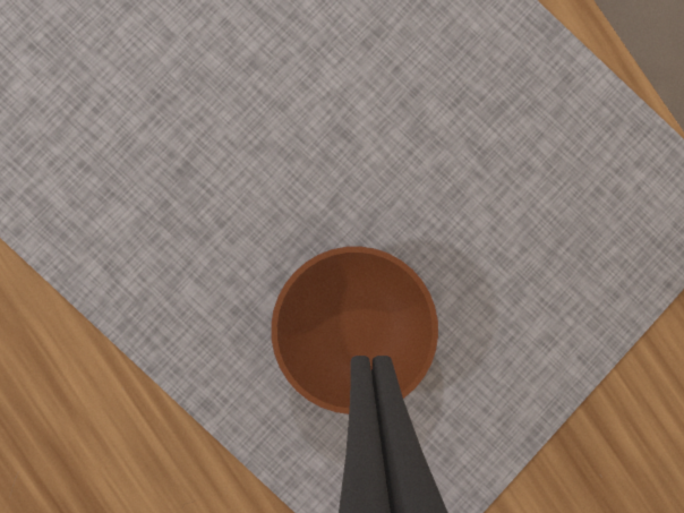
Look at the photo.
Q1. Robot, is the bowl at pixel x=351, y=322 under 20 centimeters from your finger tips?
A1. Yes.

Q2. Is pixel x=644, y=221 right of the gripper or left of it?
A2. right

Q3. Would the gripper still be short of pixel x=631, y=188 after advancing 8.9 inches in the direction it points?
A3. No.

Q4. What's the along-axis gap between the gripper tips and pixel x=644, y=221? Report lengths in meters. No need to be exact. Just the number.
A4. 0.14

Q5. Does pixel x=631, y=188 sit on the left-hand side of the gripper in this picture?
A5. No.

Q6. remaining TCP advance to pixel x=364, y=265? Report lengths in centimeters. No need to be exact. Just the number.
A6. 11

